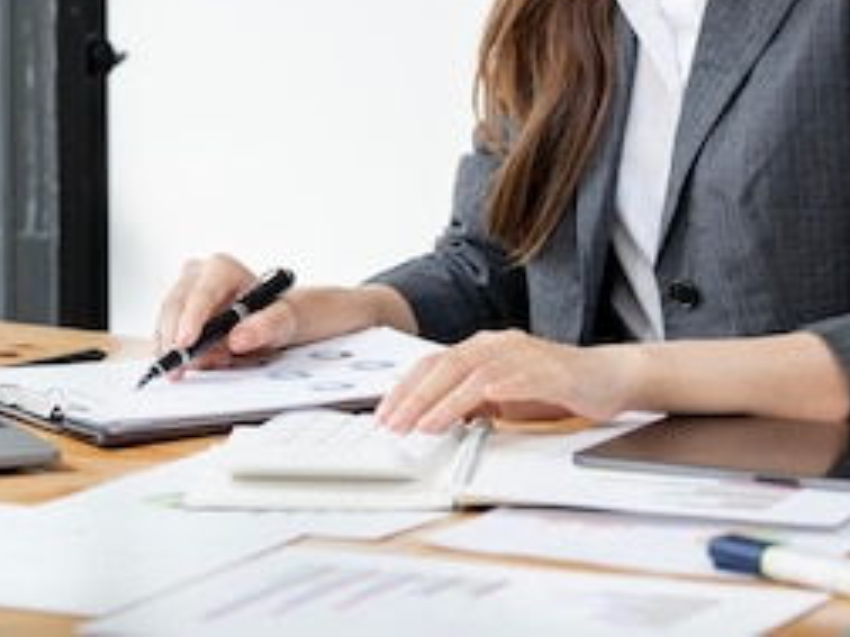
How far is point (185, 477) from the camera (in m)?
1.867
